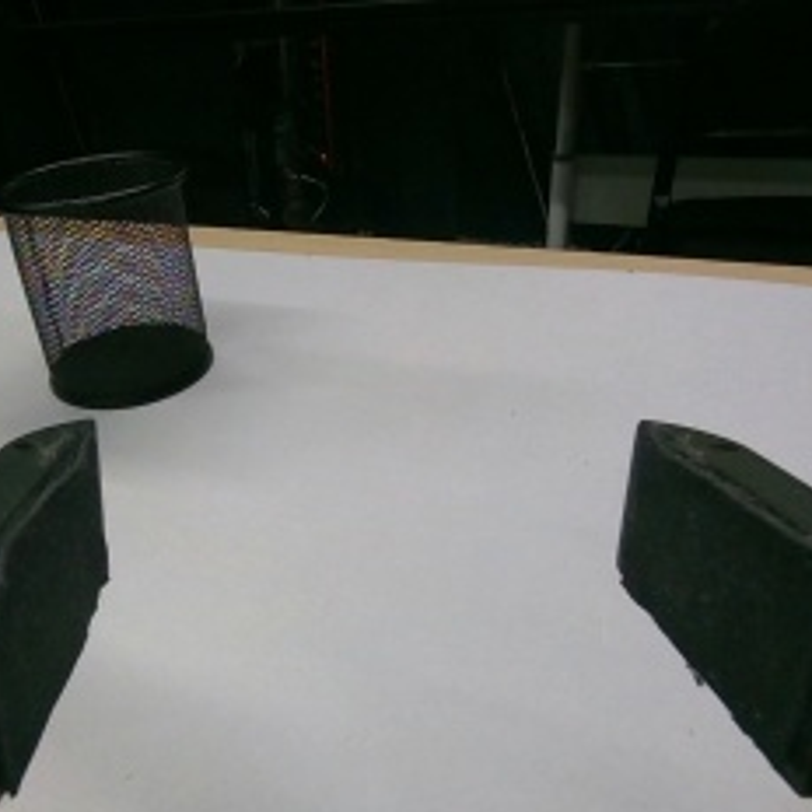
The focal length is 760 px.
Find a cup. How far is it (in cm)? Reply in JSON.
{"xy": [92, 208], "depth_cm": 30.6}
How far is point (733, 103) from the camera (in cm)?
79.3
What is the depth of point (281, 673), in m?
0.217
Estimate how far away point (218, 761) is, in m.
0.195
